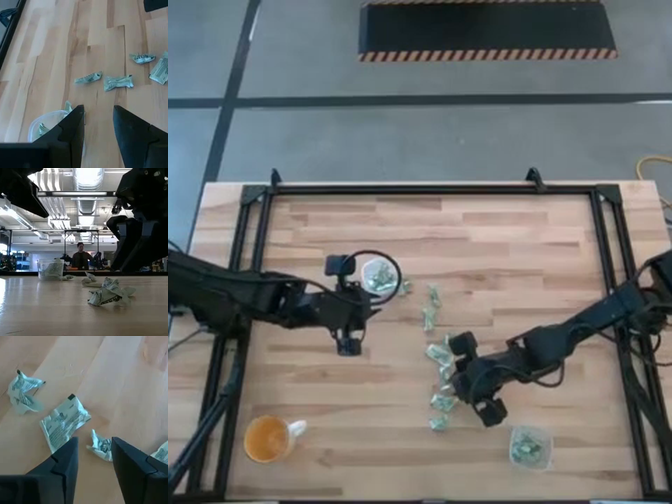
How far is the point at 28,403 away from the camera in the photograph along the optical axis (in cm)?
13.0

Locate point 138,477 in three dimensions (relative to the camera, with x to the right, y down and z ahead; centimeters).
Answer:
(2.5, 2.7, 7.0)

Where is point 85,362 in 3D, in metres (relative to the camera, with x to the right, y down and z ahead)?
(0.001, -0.064, 0.169)

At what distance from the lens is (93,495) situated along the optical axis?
0.126 metres

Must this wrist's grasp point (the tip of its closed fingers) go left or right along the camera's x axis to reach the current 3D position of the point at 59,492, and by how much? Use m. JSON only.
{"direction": "left", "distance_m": 0.018}

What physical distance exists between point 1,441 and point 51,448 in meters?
0.042

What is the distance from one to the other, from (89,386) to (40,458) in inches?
3.39

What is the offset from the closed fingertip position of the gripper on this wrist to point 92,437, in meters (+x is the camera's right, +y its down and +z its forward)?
(-0.003, -0.003, 0.024)

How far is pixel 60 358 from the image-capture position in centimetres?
16.4

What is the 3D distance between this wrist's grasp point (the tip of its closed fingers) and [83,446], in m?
0.031

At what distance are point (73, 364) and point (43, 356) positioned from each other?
0.033 meters

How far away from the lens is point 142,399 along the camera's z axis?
0.554 feet

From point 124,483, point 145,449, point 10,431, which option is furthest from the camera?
point 145,449

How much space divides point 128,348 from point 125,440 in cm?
11.9

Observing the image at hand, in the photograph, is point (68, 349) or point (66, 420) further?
point (68, 349)

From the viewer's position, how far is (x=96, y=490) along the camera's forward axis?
128 millimetres

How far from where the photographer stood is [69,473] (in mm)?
64

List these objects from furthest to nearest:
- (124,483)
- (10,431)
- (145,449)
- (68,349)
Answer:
(68,349)
(145,449)
(10,431)
(124,483)

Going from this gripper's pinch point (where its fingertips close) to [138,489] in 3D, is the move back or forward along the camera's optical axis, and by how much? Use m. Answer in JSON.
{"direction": "back", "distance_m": 0.039}

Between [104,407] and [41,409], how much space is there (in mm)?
62

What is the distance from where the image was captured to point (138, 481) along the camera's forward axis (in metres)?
0.070

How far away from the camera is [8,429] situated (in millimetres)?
130

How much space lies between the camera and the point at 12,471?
12.0cm

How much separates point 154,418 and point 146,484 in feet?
0.380

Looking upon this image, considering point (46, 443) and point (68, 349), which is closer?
point (46, 443)

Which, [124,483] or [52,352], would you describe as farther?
[52,352]

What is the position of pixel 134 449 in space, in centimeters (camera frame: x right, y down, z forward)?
(2.8, 1.7, 8.6)
